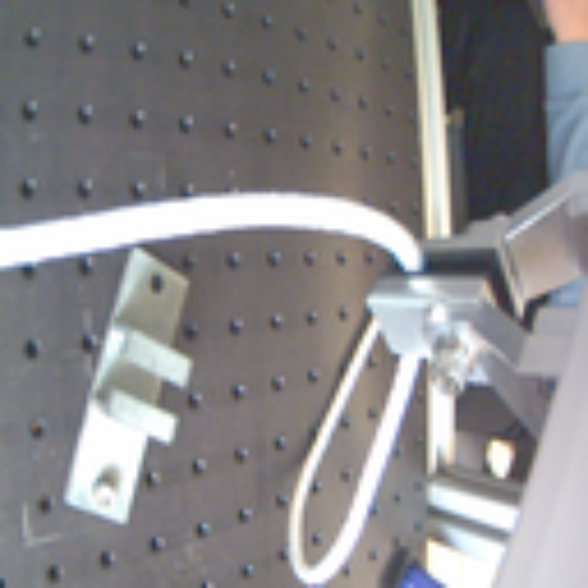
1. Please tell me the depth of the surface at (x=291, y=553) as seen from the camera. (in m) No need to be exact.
0.25
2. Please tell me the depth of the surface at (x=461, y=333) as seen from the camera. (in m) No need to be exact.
0.11
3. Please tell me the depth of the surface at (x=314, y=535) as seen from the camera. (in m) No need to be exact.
0.27
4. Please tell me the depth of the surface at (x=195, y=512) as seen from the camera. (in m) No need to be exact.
0.22
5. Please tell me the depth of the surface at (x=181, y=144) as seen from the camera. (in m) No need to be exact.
0.22
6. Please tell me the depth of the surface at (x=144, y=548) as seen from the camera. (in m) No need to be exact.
0.20
